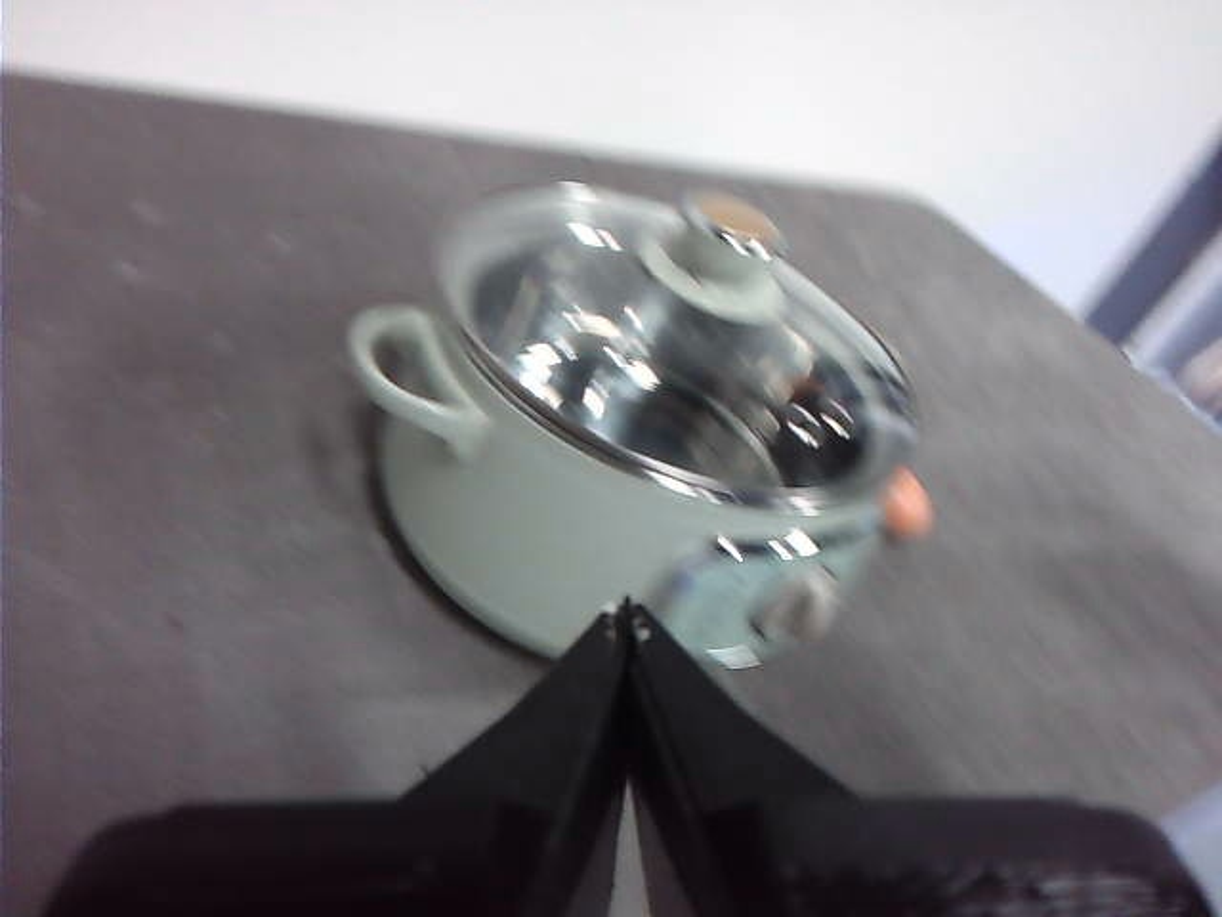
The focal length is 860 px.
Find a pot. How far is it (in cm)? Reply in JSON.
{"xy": [694, 491], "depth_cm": 32.1}
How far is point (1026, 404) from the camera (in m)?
0.793
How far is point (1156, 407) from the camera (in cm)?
88.9
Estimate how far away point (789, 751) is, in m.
0.088
